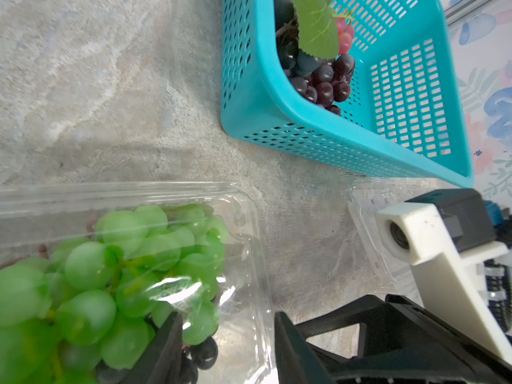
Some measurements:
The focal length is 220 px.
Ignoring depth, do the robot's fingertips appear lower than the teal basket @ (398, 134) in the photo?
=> yes
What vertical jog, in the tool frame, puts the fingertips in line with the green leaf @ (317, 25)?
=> 0.116 m up
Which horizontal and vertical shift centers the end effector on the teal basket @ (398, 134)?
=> 0.257 m to the right, then 0.017 m up
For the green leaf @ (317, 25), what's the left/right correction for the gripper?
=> 0.056 m to the right
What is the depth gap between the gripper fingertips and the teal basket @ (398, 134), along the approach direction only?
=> roughly 0.274 m
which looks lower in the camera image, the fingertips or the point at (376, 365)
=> the point at (376, 365)
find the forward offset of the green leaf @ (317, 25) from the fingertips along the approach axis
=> roughly 0.108 m
